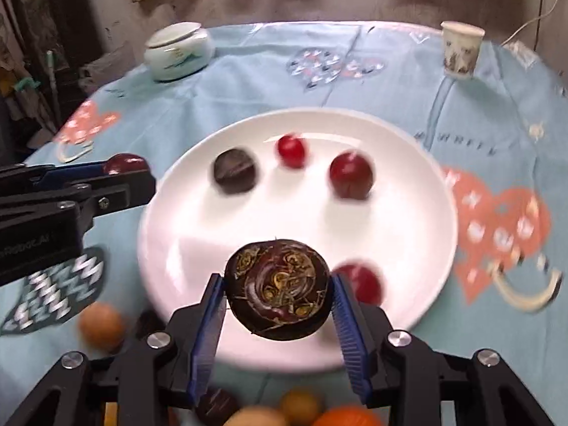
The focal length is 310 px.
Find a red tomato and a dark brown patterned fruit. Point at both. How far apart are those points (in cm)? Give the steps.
Red tomato: at (291, 148), depth ≈ 28.7 cm
Dark brown patterned fruit: at (277, 282), depth ≈ 10.8 cm
Gap in the image plane ≈ 8.1 cm
Depth gap = 28.7 - 10.8 = 17.9 cm
Straight-line distance = √(gap in the image plane² + depth gap²) = √(8.1² + 17.9²) = 19.6 cm
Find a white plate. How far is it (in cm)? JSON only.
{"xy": [402, 230], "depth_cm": 23.5}
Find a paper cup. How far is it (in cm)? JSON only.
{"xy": [460, 38], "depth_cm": 35.1}
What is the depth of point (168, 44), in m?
0.473
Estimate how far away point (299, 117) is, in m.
0.318
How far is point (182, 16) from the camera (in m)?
1.143
